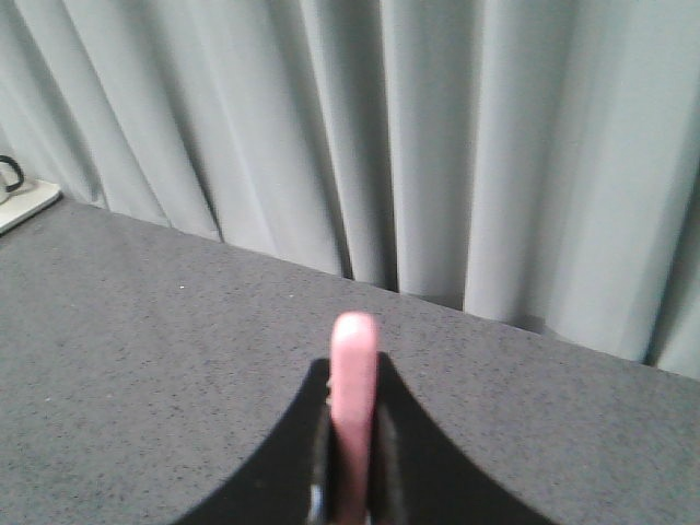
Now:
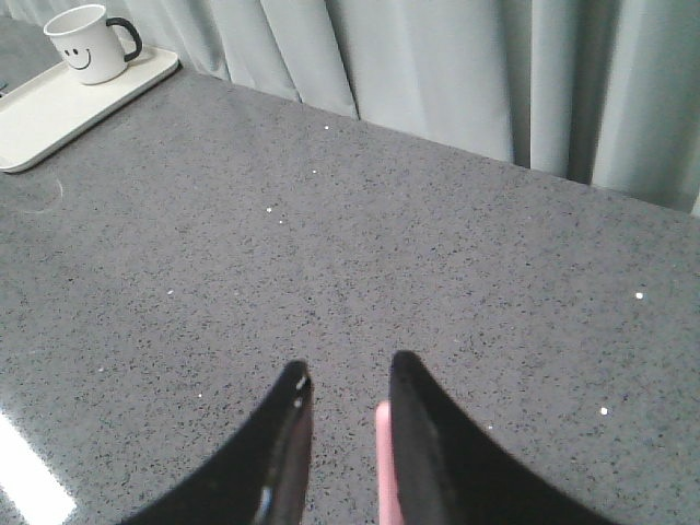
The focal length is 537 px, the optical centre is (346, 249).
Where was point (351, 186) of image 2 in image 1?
[214, 298]
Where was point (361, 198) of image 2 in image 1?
[222, 308]
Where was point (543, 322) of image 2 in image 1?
hidden
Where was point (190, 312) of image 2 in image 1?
[67, 415]
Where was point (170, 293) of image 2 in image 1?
[48, 400]
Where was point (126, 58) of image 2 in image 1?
[8, 189]
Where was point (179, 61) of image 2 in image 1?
[61, 192]
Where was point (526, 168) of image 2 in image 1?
[351, 280]
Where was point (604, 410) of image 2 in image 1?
hidden
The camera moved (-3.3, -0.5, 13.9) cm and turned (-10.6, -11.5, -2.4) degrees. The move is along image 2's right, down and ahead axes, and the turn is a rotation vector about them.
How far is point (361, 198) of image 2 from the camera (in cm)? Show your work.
Same point in image 1: (222, 308)
Lens distortion: small
Corrected for the turn = (222, 308) rotated by (10.6, 11.5, 2.4) degrees = (332, 205)
Disparity in x = 332 - 361 = -29 px
Pixels from centre = 332 - 346 = -14 px
Depth = (focal length * move right - pixels from centre * move ahead) / disparity = (537 * (-3.3) - (-14) * 13.9) / (-29) = (-1772.1 - (-194.6)) / (-29) = -1577.5 / (-29) = 54.4 cm
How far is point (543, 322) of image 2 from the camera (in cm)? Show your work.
Same point in image 1: hidden, so can't triangulate
Depth by eye ≈ 41.0 cm
